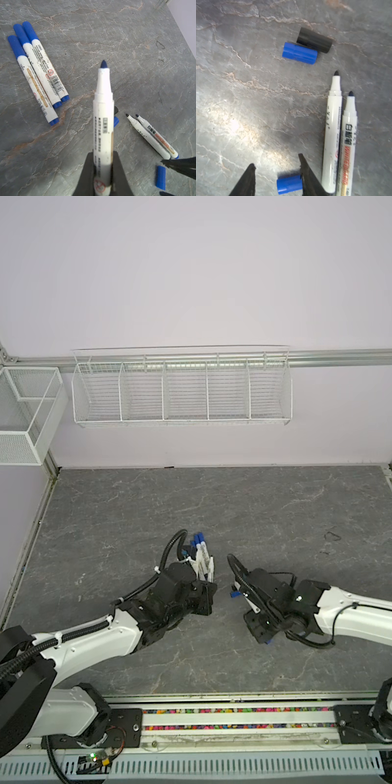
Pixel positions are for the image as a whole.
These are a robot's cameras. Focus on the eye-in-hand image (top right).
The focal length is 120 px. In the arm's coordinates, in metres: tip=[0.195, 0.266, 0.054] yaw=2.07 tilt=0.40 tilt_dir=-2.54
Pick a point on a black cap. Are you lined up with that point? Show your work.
Black cap: pixel (313, 40)
Going straight down, the gripper lands at: (278, 145)
Error right in the image: about 0.035 m
Error up in the image: about 0.105 m
Image right, in the arm's axes = (cos(yaw), sin(yaw)) = (cos(2.07), sin(2.07)) = (-0.479, 0.878)
Image up, in the arm's axes = (-sin(yaw), cos(yaw)) = (-0.878, -0.479)
Move = error right * image right + error up * image up = 0.035 * (-0.479, 0.878) + 0.105 * (-0.878, -0.479) = (-0.109, -0.020) m
Goal = tip + move = (0.195, 0.266) + (-0.109, -0.020) = (0.086, 0.246) m
Distance to move = sqrt((-0.109)^2 + (-0.020)^2) = 0.111 m
Lined up (within 0.02 m)? 0.111 >= 0.02, so no
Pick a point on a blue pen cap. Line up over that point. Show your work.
Blue pen cap: pixel (288, 184)
Going straight down, the gripper lands at: (278, 145)
Error right in the image: about 0.011 m
Error up in the image: about -0.039 m
Image right, in the arm's axes = (cos(yaw), sin(yaw)) = (cos(2.07), sin(2.07)) = (-0.479, 0.878)
Image up, in the arm's axes = (-sin(yaw), cos(yaw)) = (-0.878, -0.479)
Move = error right * image right + error up * image up = 0.011 * (-0.479, 0.878) + (-0.039) * (-0.878, -0.479) = (0.029, 0.028) m
Goal = tip + move = (0.195, 0.266) + (0.029, 0.028) = (0.224, 0.294) m
Distance to move = sqrt(0.029^2 + 0.028^2) = 0.040 m
Lined up before moving (within 0.02 m)? 0.040 >= 0.02, so no
